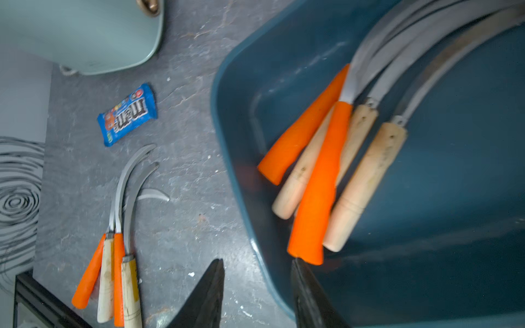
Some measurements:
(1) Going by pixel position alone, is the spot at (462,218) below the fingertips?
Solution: no
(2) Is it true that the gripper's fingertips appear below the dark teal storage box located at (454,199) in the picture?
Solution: yes
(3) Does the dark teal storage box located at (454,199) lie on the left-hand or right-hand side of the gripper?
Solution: right
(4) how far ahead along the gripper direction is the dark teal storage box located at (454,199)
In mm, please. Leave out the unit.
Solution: 74
